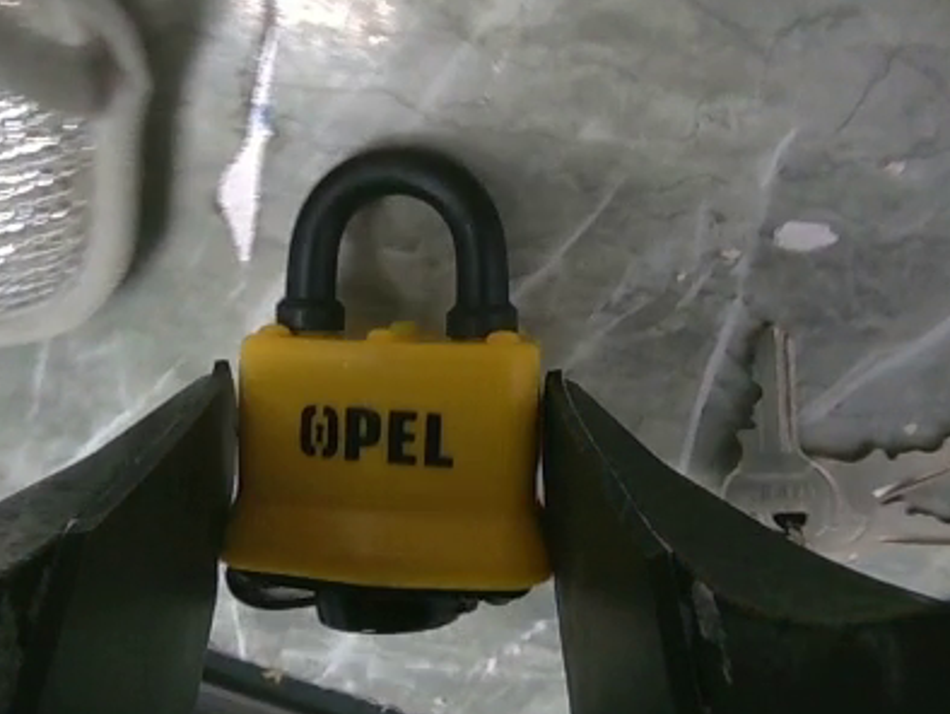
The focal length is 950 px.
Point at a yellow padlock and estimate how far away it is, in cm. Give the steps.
Position in the image: (386, 510)
Edge pixels: (368, 154), (390, 631)
Size in the image = √((390 - 368)² + (631 - 154)²) = 478 px
Real size ≈ 7.0 cm
Depth = focal length · real size / size in the image = 950 · 7.0 / 478 = 13.9 cm
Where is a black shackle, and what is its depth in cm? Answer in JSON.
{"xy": [396, 172], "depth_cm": 13.9}
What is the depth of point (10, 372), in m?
0.19
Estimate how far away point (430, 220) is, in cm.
15.1
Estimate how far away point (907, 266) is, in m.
0.14
